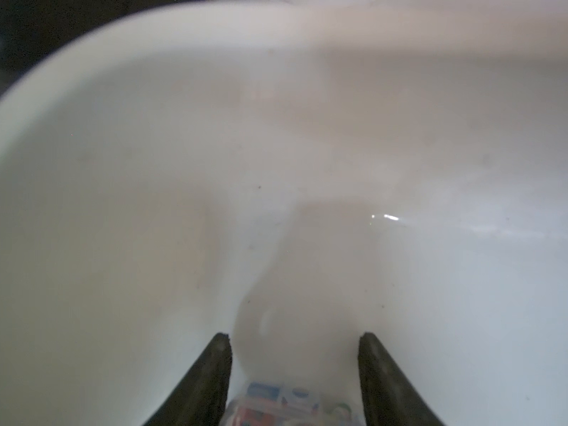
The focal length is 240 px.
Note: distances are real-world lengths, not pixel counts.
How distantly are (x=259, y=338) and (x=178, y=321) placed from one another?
0.040 metres

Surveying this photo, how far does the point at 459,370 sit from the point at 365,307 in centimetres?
4.3

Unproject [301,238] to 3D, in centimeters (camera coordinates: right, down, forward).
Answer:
(0.8, 1.1, 10.5)

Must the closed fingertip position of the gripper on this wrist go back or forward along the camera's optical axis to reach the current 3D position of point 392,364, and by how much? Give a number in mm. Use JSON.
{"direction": "back", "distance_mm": 21}

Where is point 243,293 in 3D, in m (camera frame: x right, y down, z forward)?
(-0.018, 0.034, 0.109)

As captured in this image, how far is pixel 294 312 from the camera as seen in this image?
104mm

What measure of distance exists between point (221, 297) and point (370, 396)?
7.0 cm

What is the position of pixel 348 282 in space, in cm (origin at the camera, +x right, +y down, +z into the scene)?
(2.8, 2.8, 10.2)

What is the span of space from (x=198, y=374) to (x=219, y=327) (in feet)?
0.121

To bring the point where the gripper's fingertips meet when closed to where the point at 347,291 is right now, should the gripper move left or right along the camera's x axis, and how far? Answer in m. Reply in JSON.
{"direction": "right", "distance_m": 0.023}

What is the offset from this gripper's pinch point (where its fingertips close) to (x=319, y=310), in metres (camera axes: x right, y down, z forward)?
(0.011, -0.010, 0.008)

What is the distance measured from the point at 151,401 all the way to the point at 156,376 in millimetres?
10

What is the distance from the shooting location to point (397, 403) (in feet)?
0.198

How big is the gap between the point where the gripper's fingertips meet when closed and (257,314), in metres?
0.022

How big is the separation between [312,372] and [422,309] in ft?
0.173

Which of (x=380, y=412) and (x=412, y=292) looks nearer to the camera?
(x=380, y=412)

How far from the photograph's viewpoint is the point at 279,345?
10.4 centimetres

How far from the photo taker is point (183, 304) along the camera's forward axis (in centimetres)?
11.4

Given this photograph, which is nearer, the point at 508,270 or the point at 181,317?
the point at 508,270

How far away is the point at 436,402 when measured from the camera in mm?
94

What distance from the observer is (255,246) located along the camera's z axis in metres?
0.110

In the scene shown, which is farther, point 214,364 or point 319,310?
point 319,310

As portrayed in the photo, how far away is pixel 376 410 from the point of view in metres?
0.077

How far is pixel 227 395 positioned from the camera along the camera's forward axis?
9.6 centimetres

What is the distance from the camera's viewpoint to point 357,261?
0.331 feet
